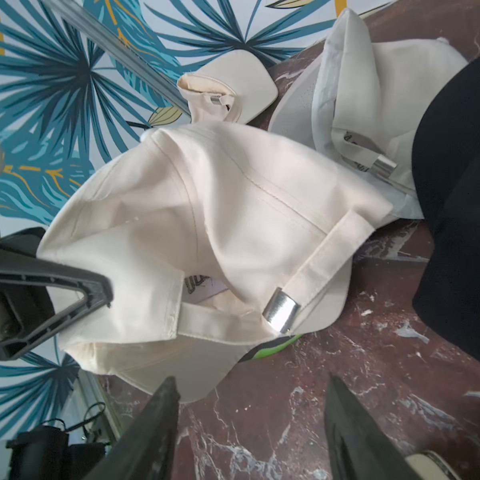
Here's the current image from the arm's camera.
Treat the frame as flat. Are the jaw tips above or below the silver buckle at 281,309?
below
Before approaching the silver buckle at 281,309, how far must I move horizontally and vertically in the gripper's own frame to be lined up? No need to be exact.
right by 18 millimeters, down by 23 millimeters
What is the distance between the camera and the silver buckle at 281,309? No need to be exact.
166 millimeters
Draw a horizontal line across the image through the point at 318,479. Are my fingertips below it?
no
